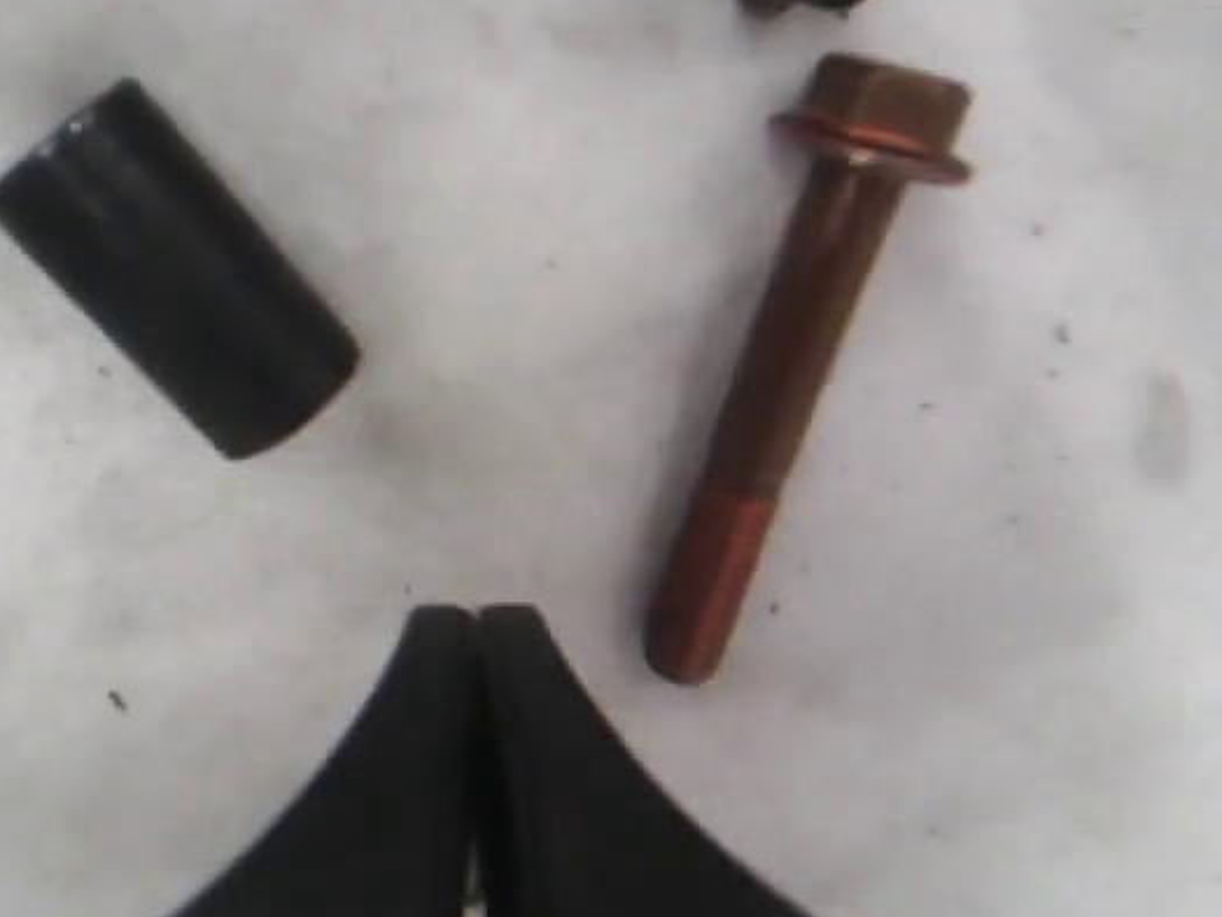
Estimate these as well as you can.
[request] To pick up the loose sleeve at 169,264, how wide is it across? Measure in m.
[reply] Something like 0.018 m.
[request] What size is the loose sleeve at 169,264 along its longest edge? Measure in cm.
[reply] Estimated 3.6 cm.
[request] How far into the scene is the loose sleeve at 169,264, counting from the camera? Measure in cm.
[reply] Depth: 10.9 cm.
